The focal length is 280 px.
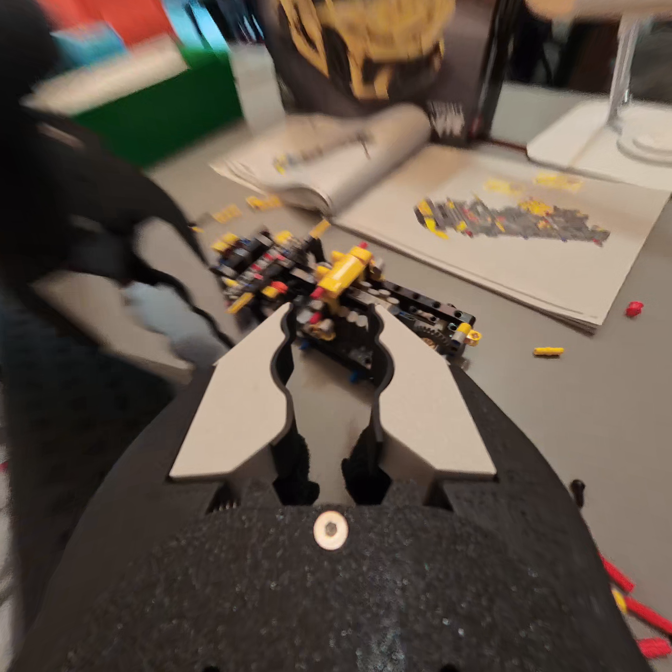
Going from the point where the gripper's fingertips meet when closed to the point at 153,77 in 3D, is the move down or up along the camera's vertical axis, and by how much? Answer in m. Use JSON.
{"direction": "up", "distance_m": 0.370}

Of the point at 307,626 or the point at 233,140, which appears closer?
the point at 307,626

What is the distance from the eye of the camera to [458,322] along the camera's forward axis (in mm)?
194

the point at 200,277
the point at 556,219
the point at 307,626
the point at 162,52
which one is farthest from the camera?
the point at 162,52

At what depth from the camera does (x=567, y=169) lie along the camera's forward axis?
1.007 feet

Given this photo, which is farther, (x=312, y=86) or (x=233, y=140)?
(x=233, y=140)

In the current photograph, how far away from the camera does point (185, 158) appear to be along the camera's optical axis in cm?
48.3

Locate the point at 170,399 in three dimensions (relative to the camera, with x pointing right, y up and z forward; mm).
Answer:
(-123, -47, 208)

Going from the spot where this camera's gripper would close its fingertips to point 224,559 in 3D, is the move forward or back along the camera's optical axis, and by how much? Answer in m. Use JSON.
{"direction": "back", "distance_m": 0.106}

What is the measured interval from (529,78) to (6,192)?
2.287m

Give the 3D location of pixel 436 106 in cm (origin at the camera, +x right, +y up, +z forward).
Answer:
(12.6, 28.8, 35.5)

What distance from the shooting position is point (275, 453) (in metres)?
0.069

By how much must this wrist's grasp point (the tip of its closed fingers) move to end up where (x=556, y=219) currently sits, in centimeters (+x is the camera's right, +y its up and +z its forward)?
(20.8, 9.5, 11.3)

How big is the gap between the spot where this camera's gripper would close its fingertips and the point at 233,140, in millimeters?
507

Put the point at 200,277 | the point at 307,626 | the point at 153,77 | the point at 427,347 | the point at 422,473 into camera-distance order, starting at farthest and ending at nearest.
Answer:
the point at 153,77
the point at 200,277
the point at 427,347
the point at 422,473
the point at 307,626

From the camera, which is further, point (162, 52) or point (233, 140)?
point (162, 52)

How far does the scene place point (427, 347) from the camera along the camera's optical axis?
3.99 inches

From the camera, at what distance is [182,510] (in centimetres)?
5.6

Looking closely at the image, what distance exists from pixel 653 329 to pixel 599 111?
0.344 meters

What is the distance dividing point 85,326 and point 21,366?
0.486 ft

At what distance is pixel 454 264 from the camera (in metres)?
0.253

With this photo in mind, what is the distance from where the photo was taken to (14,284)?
133 millimetres

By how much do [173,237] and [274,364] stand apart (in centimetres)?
13.3

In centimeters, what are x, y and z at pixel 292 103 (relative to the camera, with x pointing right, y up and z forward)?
(-8.1, 42.7, 51.7)

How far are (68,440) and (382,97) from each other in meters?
0.514

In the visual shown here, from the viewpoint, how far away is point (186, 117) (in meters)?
0.479
